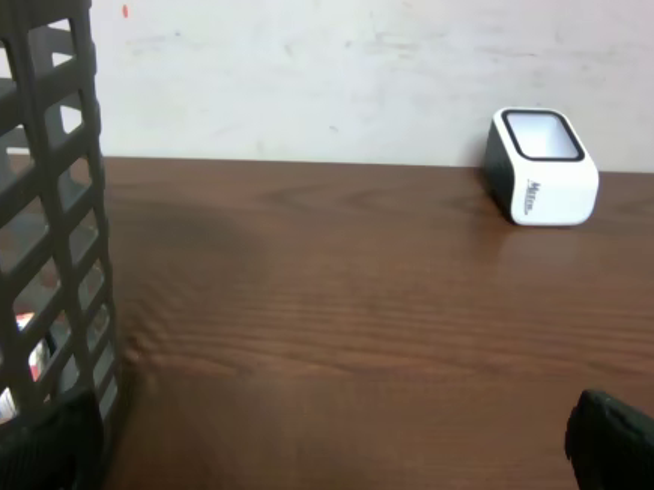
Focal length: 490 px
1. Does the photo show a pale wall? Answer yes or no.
yes
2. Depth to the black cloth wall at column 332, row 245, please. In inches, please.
no black cloth wall visible
